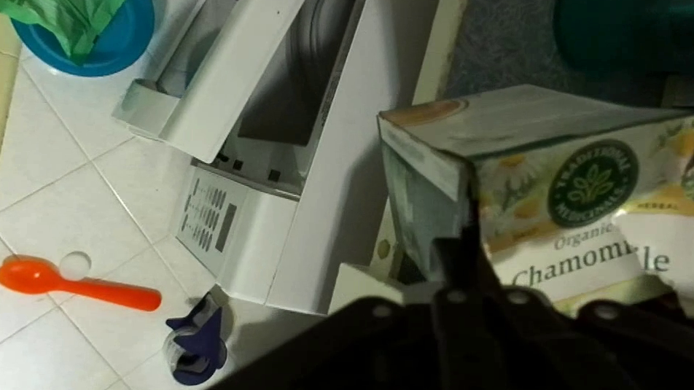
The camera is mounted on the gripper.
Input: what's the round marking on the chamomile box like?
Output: it's a dark green circle with a leafy plant design and lettering around it.
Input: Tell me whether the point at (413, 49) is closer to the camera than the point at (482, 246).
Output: No
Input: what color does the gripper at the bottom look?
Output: black
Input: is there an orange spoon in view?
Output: yes, an orange spoon is lying on the white tiles.
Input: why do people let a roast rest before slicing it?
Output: resting helps the meat hold on to its juices when it's cut.
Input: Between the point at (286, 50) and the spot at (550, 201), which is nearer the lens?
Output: The spot at (550, 201)
